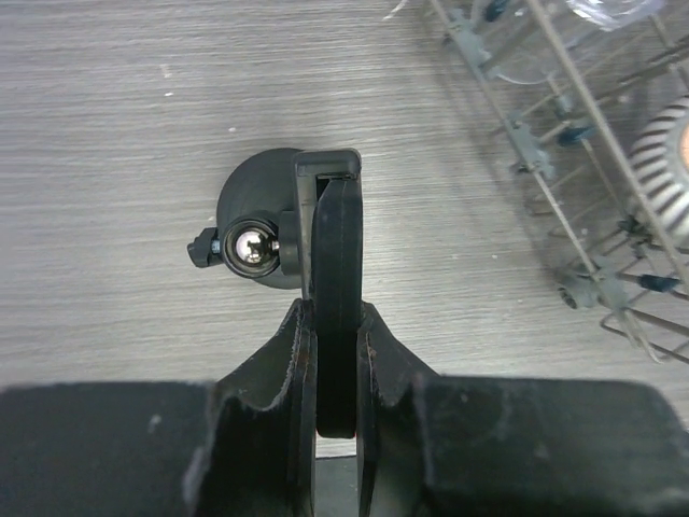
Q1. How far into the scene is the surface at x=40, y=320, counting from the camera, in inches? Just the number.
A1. 13.7

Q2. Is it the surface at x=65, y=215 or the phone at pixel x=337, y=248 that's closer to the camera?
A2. phone at pixel x=337, y=248

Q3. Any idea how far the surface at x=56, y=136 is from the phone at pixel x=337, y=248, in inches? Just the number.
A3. 12.9

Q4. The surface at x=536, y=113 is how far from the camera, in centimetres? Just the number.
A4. 33.0

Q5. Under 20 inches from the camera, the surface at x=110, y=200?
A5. Yes.

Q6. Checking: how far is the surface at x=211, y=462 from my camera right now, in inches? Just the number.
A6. 1.4

